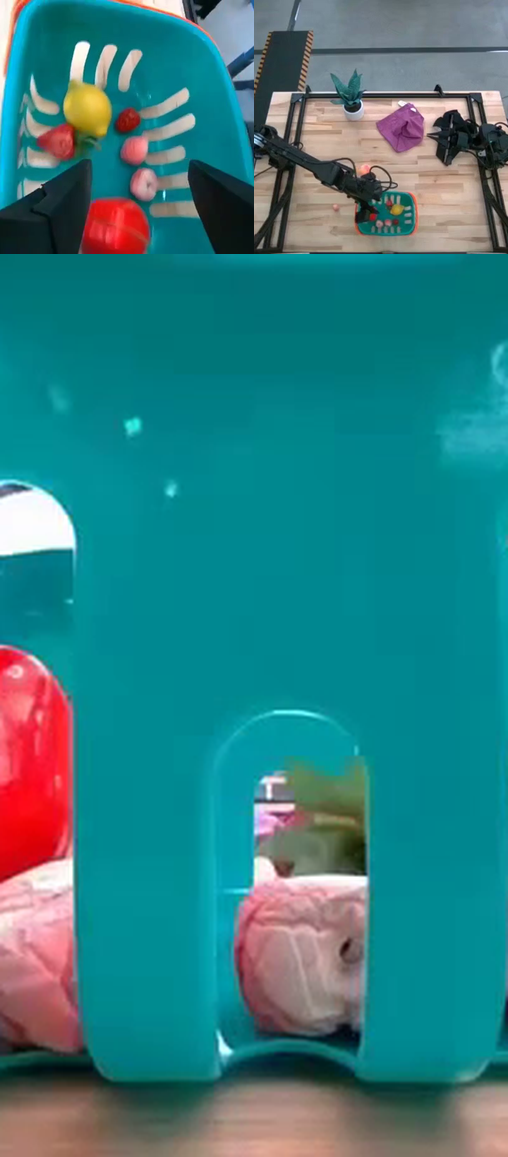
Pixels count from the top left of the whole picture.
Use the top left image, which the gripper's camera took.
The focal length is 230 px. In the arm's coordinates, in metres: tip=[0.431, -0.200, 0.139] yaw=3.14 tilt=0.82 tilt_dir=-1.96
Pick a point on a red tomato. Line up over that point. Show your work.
Red tomato: pixel (114, 222)
Going straight down, the gripper lands at: (82, 197)
Offset right in the image ≈ 0.014 m
Offset up in the image ≈ -0.023 m
Image right, in the arm's axes = (cos(yaw), sin(yaw)) = (cos(3.14), sin(3.14)) = (-1.000, 0.002)
Image up, in the arm's axes = (-sin(yaw), cos(yaw)) = (-0.002, -1.000)
Move = offset right × image right + offset up × image up = 0.014 × (-1.000, 0.002) + (-0.023) × (-0.002, -1.000) = (-0.014, 0.023) m
Target = tip + move = (0.431, -0.200) + (-0.014, 0.023) = (0.417, -0.177) m
Length of the move = √((-0.014)² + 0.023²) = 0.027 m
Already lined up (within 0.02 m)? 0.027 ≥ 0.02, so no
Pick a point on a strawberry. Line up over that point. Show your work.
Strawberry: pixel (58, 140)
Going straight down, the gripper lands at: (82, 197)
Offset right in the image ≈ -0.030 m
Offset up in the image ≈ 0.043 m
Image right, in the arm's axes = (cos(yaw), sin(yaw)) = (cos(3.14), sin(3.14)) = (-1.000, 0.002)
Image up, in the arm's axes = (-sin(yaw), cos(yaw)) = (-0.002, -1.000)
Move = offset right × image right + offset up × image up = -0.030 × (-1.000, 0.002) + 0.043 × (-0.002, -1.000) = (0.030, -0.043) m
Target = tip + move = (0.431, -0.200) + (0.030, -0.043) = (0.461, -0.243) m
Length of the move = √(0.030² + (-0.043)²) = 0.052 m
Already lined up (within 0.02 m)? 0.052 ≥ 0.02, so no
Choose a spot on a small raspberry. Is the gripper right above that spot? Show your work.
Small raspberry: pixel (128, 120)
Going straight down, the gripper lands at: (82, 197)
Offset right in the image ≈ 0.039 m
Offset up in the image ≈ 0.077 m
Image right, in the arm's axes = (cos(yaw), sin(yaw)) = (cos(3.14), sin(3.14)) = (-1.000, 0.002)
Image up, in the arm's axes = (-sin(yaw), cos(yaw)) = (-0.002, -1.000)
Move = offset right × image right + offset up × image up = 0.039 × (-1.000, 0.002) + 0.077 × (-0.002, -1.000) = (-0.039, -0.077) m
Target = tip + move = (0.431, -0.200) + (-0.039, -0.077) = (0.392, -0.277) m
Length of the move = √((-0.039)² + (-0.077)²) = 0.086 m
Lined up (within 0.02 m)? 0.086 ≥ 0.02, so no
